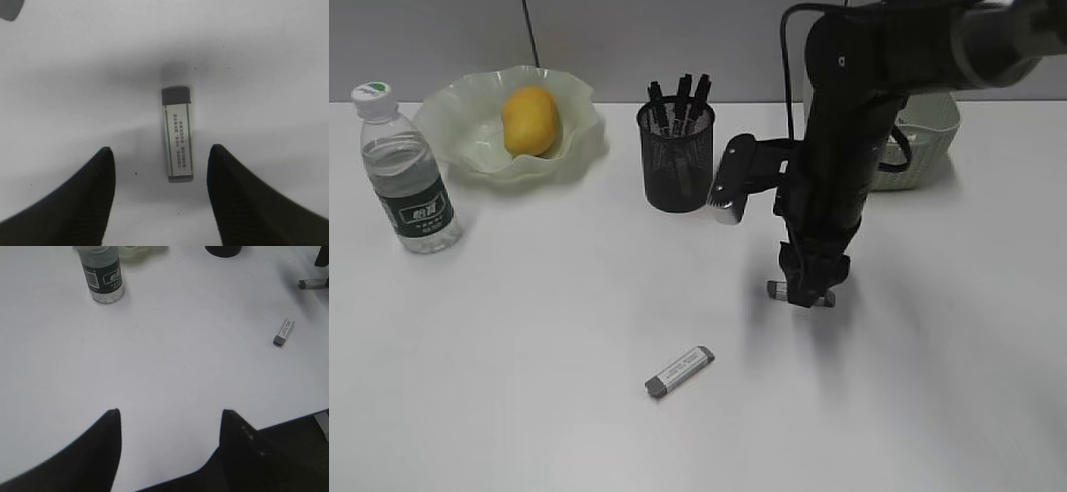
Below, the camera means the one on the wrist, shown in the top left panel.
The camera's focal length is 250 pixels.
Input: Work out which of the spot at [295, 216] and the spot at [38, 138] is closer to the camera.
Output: the spot at [295, 216]
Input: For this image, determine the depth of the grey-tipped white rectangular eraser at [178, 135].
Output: 14.5 centimetres
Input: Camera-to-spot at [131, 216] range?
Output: 17.6 centimetres
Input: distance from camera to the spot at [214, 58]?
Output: 14.1 centimetres
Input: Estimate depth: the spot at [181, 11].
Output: 13.3 centimetres
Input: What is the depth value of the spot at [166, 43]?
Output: 13.8 centimetres
